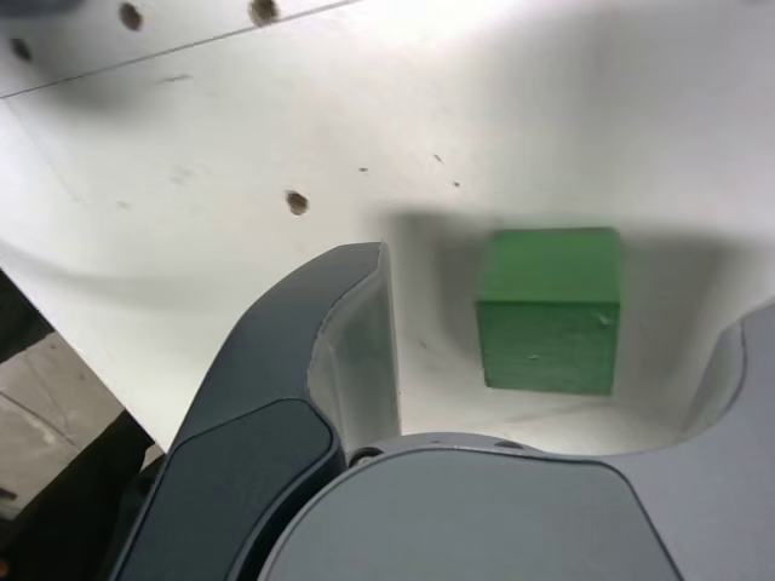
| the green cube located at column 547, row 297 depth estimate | 13.5 centimeters |
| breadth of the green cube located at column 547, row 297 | 3.9 centimeters |
